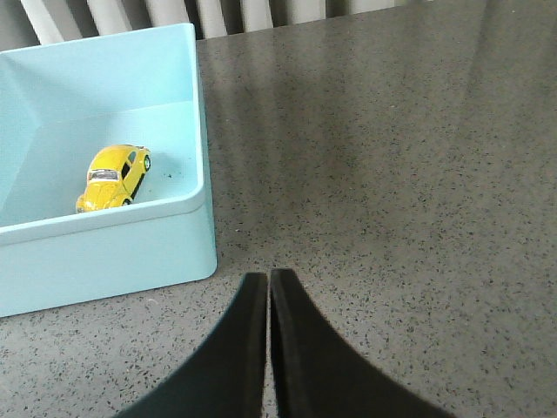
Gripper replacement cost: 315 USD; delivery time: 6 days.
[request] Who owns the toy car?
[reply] I can't tell from the photo.
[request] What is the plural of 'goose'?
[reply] Geese
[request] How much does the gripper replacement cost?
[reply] 315 USD
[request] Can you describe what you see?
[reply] A small yellow toy car sits inside a light blue open box on a speckled grey-brown surface, with a dark gripper part at the bottom edge.
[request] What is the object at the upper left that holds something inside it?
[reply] It's a pale blue open-topped box.
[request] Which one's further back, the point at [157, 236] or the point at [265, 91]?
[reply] The point at [265, 91].
